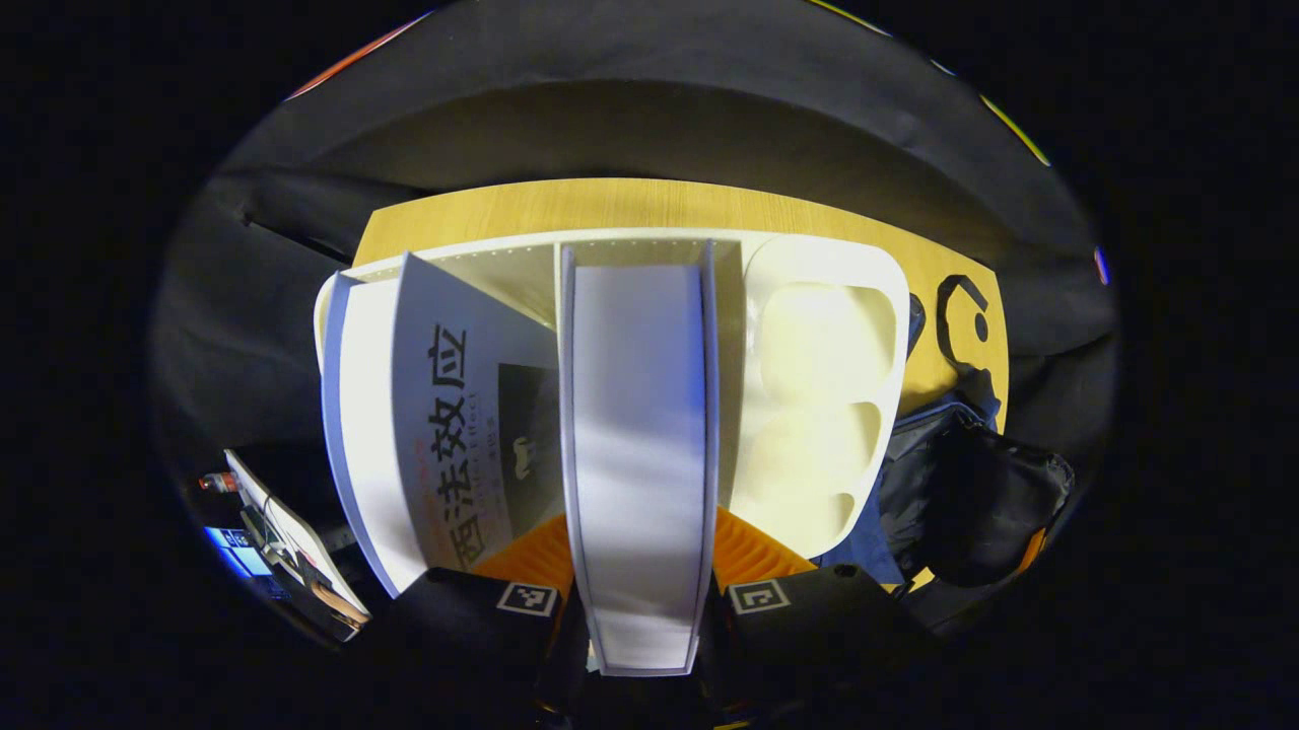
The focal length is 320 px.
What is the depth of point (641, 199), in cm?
29.0
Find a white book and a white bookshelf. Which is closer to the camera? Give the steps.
White book: pixel (640, 406), depth ≈ 8.7 cm
White bookshelf: pixel (822, 406), depth ≈ 13.2 cm
Depths: 8.7 < 13.2
Closer to the camera: white book
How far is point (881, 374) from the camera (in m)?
0.126
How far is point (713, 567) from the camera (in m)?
0.084
